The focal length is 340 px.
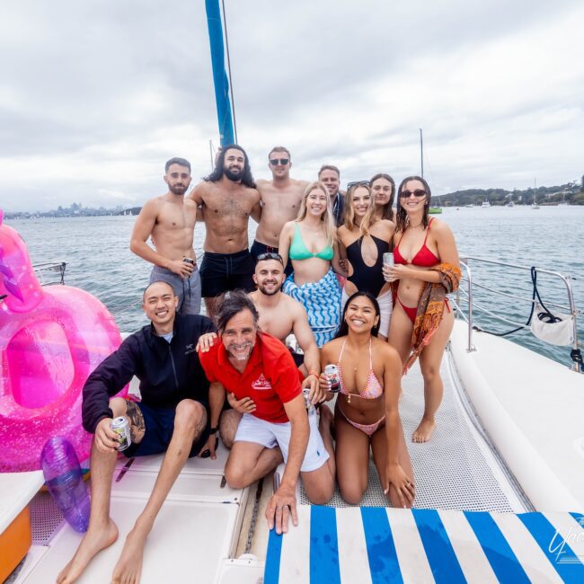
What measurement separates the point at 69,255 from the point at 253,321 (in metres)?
21.6

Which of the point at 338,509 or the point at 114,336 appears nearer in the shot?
the point at 338,509

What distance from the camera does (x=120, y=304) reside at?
8.90 meters

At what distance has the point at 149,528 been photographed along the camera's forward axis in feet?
5.85

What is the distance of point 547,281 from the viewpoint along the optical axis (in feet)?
37.8

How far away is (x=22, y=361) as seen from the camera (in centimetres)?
229

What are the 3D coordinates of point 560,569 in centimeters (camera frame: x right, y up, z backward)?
(99, -102, -124)

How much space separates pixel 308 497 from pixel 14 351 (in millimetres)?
2146

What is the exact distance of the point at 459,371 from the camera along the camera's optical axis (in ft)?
11.0

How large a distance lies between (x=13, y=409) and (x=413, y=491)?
2.51 meters

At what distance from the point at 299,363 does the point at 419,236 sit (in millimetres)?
1371

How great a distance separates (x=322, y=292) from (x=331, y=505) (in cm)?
155

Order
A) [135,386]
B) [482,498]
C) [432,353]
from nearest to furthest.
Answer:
1. [482,498]
2. [432,353]
3. [135,386]

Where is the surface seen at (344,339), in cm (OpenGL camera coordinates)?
(37, -33, -238)

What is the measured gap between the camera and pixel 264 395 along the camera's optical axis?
2168 millimetres

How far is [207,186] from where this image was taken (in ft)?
12.6

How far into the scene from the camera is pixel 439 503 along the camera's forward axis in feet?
6.78

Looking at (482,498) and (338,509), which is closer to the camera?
(338,509)

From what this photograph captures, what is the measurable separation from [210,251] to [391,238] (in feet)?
7.06

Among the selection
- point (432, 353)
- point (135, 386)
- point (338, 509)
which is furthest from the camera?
point (135, 386)

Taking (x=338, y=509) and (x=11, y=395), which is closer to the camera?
(x=338, y=509)

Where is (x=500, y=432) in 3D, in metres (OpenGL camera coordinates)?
(1.48, -1.00, -2.38)

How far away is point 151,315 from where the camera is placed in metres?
2.25
